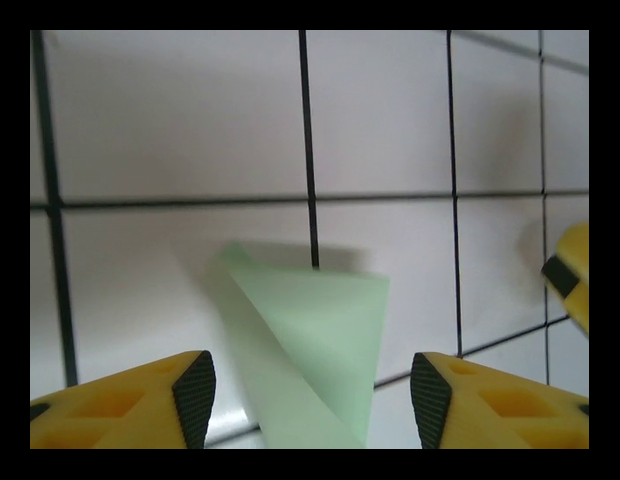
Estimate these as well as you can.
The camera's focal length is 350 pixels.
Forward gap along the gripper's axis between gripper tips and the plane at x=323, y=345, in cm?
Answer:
5.8
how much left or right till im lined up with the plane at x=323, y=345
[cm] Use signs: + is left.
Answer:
-0.6
